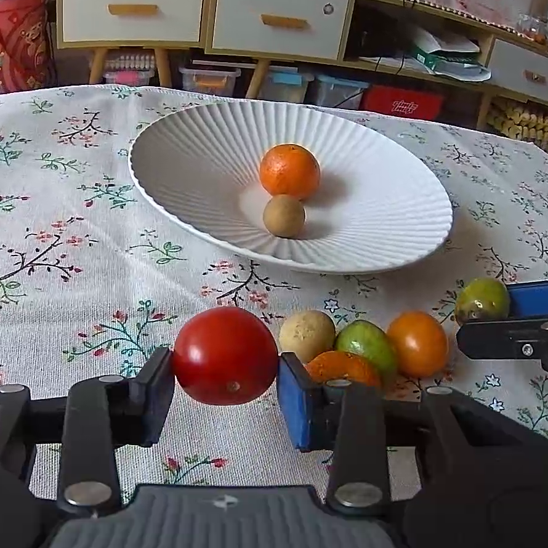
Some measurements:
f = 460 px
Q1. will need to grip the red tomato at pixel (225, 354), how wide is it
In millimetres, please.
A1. The red tomato at pixel (225, 354) has a width of 34 millimetres.

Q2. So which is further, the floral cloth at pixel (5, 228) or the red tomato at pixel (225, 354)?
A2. Of the floral cloth at pixel (5, 228) and the red tomato at pixel (225, 354), the camera is farther from the floral cloth.

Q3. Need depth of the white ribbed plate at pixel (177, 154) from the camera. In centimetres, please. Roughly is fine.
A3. In camera coordinates, the white ribbed plate at pixel (177, 154) has a depth of 31 centimetres.

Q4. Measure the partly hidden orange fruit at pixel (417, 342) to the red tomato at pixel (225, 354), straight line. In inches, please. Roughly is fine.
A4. The partly hidden orange fruit at pixel (417, 342) and the red tomato at pixel (225, 354) sit about 4 inches from each other.

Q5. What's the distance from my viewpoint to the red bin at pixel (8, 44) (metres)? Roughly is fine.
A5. The red bin at pixel (8, 44) is at a depth of 1.01 metres.

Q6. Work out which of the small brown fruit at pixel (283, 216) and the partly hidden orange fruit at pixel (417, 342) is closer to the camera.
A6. In this photo, of the small brown fruit at pixel (283, 216) and the partly hidden orange fruit at pixel (417, 342), the one closer to the camera is the partly hidden orange fruit.

